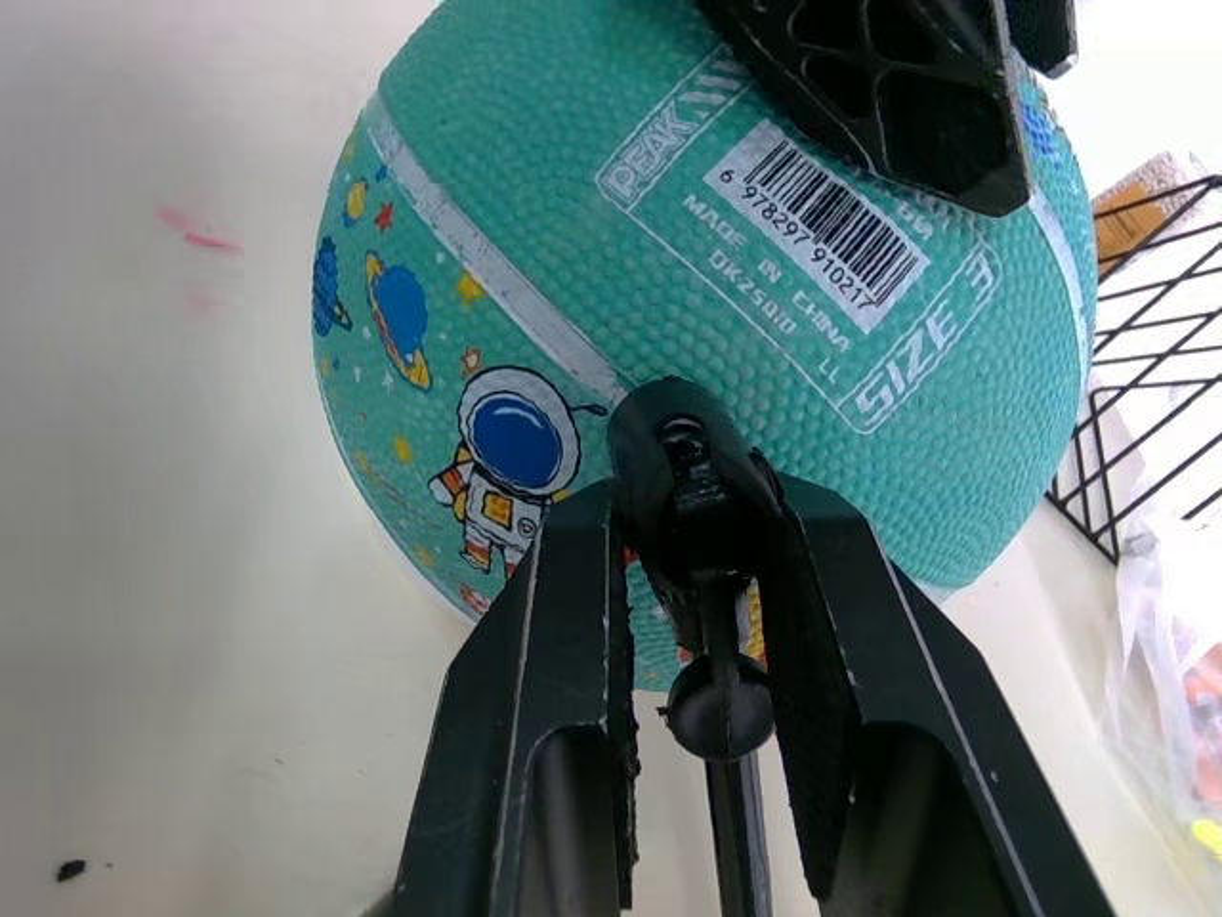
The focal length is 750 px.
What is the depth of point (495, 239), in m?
0.103
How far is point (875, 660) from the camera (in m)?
0.063
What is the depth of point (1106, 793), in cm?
35.4
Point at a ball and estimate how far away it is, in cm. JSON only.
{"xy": [575, 214], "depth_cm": 10.0}
